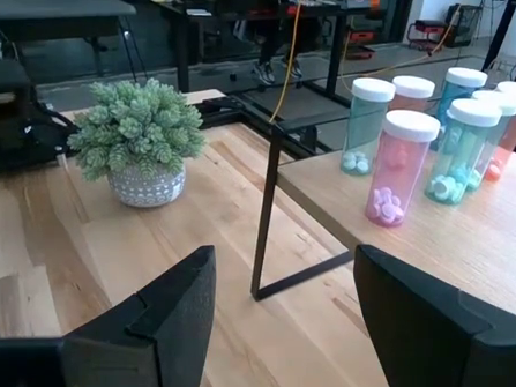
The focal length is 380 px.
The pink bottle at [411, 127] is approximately 23 mm in width.
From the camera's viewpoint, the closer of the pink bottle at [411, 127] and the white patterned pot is the pink bottle.
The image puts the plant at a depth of 387 mm.
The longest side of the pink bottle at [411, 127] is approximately 65 mm.
